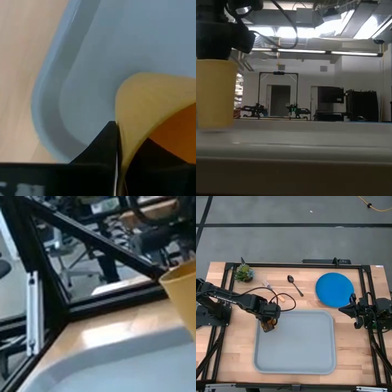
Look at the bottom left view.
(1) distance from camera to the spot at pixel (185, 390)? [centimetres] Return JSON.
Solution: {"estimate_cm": 48.5}
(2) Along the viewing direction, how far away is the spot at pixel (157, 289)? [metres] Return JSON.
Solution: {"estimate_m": 0.808}
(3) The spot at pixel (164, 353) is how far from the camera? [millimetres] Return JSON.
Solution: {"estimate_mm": 585}
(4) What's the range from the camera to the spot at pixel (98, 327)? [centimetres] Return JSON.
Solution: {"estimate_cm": 79.5}
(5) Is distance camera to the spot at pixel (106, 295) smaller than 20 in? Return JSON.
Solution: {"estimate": false}
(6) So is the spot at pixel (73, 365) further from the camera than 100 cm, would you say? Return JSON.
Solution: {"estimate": false}
